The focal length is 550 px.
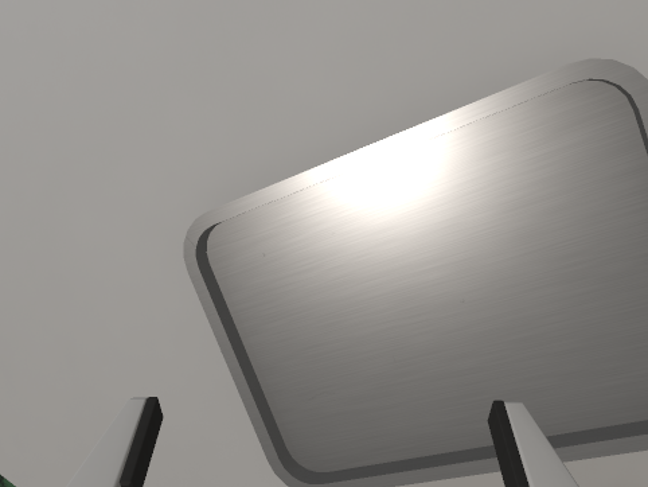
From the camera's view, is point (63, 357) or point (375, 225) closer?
point (375, 225)

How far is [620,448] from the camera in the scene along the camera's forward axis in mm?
166

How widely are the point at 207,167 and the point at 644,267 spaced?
0.483 feet

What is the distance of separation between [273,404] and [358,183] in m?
0.093

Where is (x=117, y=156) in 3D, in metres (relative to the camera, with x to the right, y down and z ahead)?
(-0.081, -0.034, 0.214)

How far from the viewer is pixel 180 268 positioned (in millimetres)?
216

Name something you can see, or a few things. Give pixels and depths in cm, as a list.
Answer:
- tray (455, 288): 17.9 cm

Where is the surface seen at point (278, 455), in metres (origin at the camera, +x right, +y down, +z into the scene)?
(-0.017, 0.081, 0.209)

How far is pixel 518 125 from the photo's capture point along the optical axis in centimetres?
16.2

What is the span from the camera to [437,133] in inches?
6.40

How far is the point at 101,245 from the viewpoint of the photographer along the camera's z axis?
0.226 m

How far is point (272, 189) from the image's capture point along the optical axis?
0.603ft

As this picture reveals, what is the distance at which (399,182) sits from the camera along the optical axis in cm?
17.7

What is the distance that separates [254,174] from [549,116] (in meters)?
0.099

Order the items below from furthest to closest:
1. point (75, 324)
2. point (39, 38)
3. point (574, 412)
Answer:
1. point (75, 324)
2. point (39, 38)
3. point (574, 412)

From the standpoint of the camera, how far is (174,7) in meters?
0.192

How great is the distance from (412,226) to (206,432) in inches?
5.01

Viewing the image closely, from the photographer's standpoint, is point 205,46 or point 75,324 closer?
point 205,46
